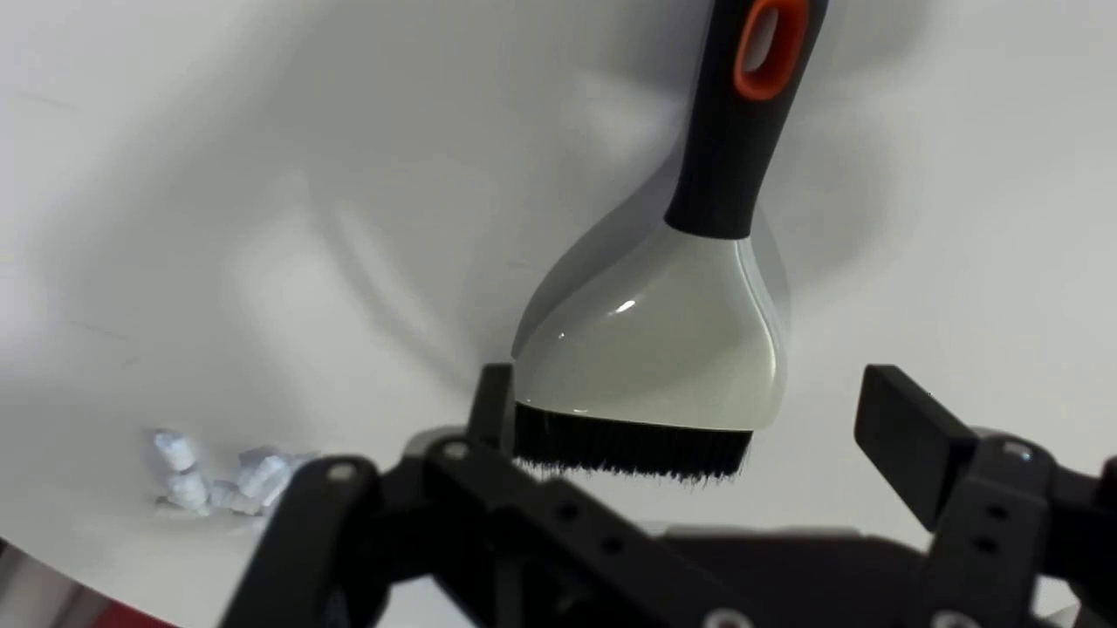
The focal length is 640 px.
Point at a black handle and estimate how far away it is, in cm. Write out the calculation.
Pixel: (743, 97)
Opposite edges: (694, 98), (783, 124)
Apparent span = √((783 - 694)² + (124 - 98)²) = 93 px
Physical span ≈ 3.3 cm
Distance = focal length × physical span / apparent span = 640 × 3.3 / 93 = 22.7 cm
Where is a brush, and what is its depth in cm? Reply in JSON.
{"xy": [649, 378], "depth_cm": 31.4}
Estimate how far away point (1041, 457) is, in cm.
11.4
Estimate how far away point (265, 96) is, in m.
0.253
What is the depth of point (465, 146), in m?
0.266
